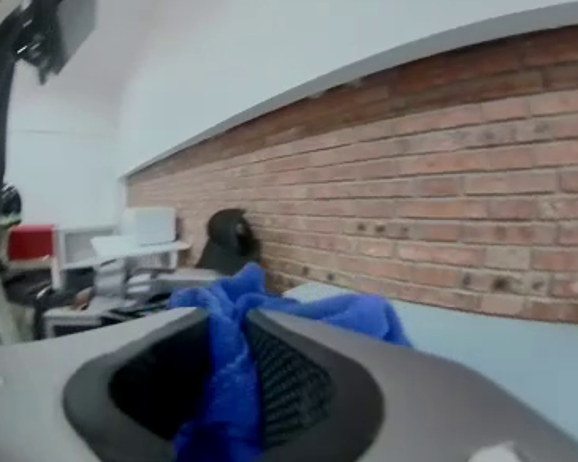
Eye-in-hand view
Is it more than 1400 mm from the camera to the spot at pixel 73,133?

Yes

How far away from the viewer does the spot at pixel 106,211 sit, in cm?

263.0 cm

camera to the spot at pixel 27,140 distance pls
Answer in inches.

71.1 in

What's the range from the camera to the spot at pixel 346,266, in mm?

841 mm

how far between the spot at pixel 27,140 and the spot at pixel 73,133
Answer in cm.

66.5 cm

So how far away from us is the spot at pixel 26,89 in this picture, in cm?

161.1 cm

